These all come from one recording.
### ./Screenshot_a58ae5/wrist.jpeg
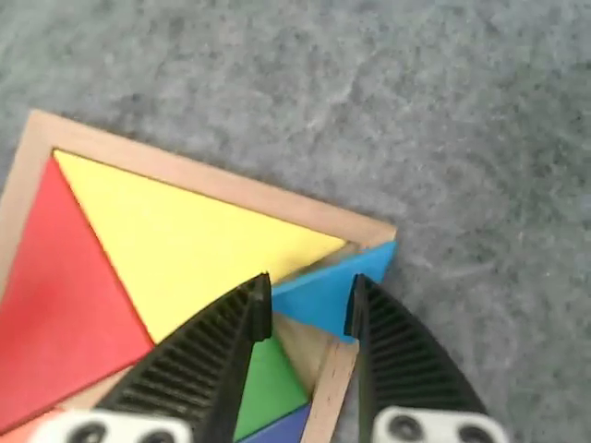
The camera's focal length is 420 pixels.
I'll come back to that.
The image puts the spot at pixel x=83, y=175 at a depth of 134 mm.
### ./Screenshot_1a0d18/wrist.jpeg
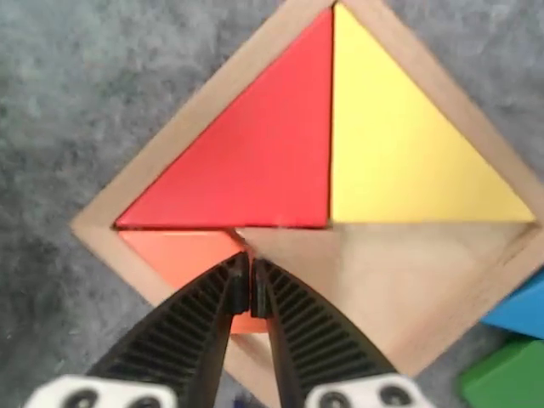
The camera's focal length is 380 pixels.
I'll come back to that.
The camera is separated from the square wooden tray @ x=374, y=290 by 138 mm.
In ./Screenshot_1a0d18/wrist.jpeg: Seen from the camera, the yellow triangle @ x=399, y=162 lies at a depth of 126 mm.
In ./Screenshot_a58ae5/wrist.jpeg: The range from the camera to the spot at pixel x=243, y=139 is 142 mm.
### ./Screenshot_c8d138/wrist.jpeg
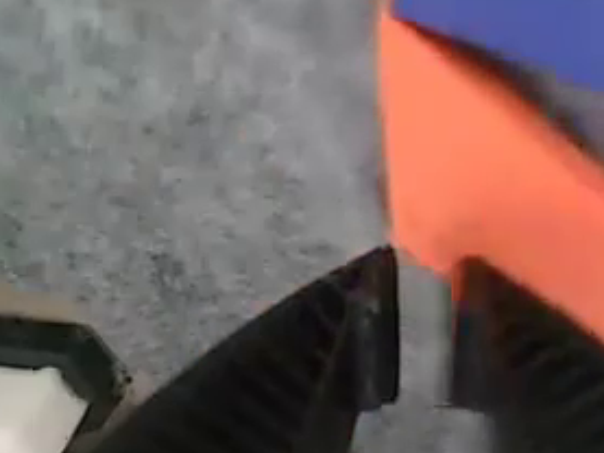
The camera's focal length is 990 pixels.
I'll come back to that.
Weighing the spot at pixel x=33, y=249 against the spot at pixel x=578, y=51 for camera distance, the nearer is the spot at pixel x=578, y=51.
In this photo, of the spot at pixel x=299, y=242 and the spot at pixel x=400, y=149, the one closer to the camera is the spot at pixel x=400, y=149.
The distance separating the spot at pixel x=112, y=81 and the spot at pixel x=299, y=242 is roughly 37 mm.
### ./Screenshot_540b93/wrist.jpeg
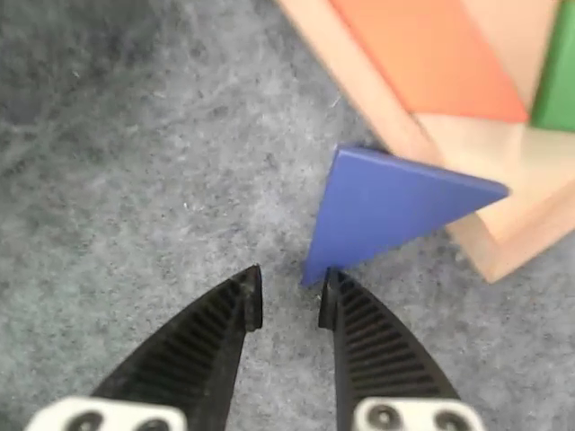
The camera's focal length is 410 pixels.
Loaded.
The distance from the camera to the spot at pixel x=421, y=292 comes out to 142 mm.
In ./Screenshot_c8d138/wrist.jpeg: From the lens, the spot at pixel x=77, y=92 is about 147 mm away.
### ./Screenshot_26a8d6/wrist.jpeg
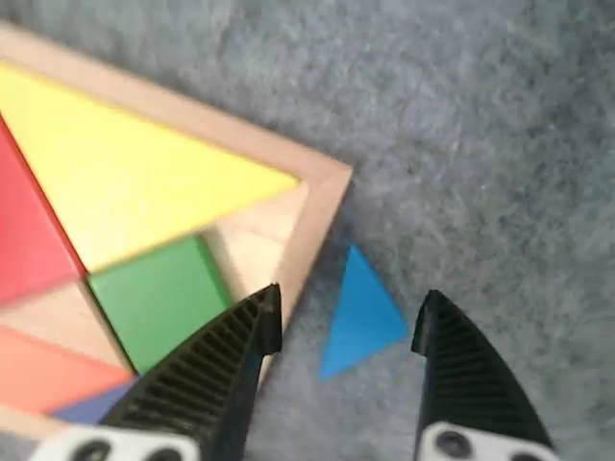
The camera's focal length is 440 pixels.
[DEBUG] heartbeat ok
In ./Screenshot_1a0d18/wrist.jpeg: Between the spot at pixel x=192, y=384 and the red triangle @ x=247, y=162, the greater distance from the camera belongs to the red triangle @ x=247, y=162.
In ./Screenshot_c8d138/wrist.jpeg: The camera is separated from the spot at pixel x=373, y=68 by 134 mm.
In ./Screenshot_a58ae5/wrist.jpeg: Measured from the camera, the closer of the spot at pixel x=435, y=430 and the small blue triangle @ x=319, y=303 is the spot at pixel x=435, y=430.
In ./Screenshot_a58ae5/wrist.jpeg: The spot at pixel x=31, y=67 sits 139 mm from the camera.
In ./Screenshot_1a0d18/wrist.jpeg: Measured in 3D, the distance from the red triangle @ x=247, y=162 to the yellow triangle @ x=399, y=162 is 49 mm.
